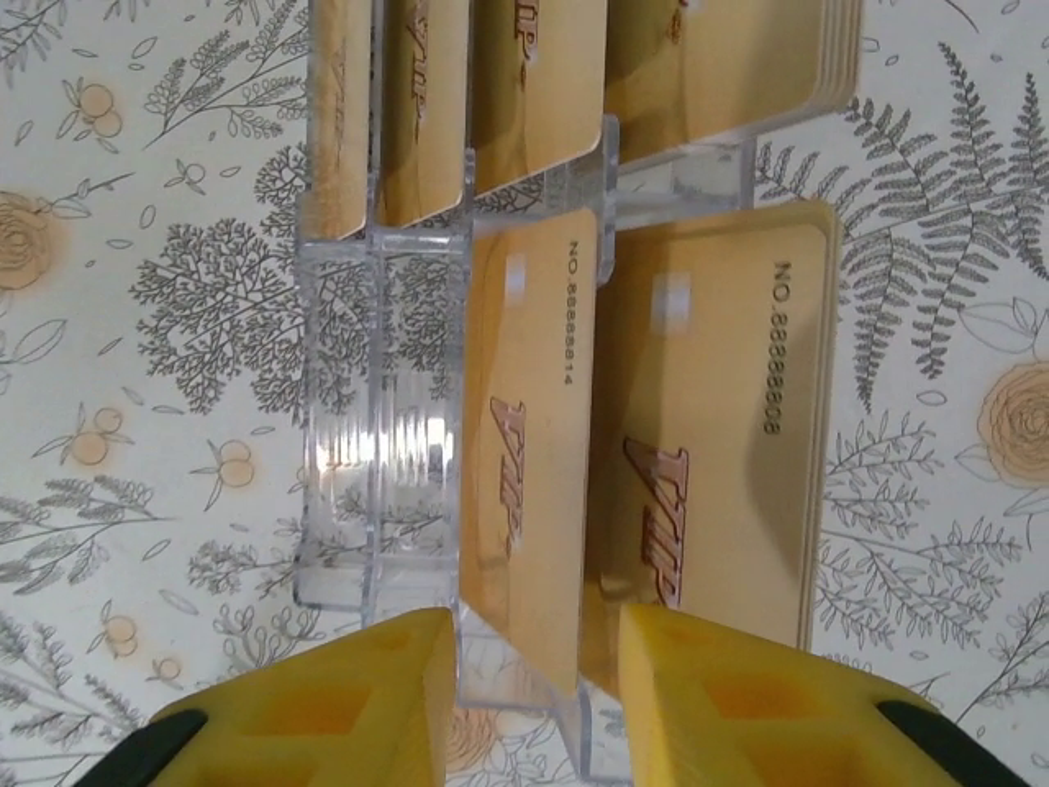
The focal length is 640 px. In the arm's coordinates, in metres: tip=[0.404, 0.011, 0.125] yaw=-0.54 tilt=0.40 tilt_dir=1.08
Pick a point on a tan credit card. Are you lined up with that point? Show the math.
Tan credit card: at (530, 323)
Going straight down, the gripper lands at: (538, 582)
Offset right in the picture ≈ -0.001 m
Offset up in the picture ≈ 0.047 m
Picture right, in the arm's axes = (cos(yaw), sin(yaw)) = (cos(-0.54), sin(-0.54)) = (0.858, -0.514)
Picture up, in the arm's axes = (-sin(yaw), cos(yaw)) = (0.514, 0.858)
Move = offset right * picture right + offset up * picture up = -0.001 * (0.858, -0.514) + 0.047 * (0.514, 0.858) = (0.023, 0.041) m
Goal = tip + move = (0.404, 0.011) + (0.023, 0.041) = (0.427, 0.052) m
Distance to move = sqrt(0.023^2 + 0.041^2) = 0.047 m
Lined up (within 0.02 m)? 0.047 >= 0.02, so no
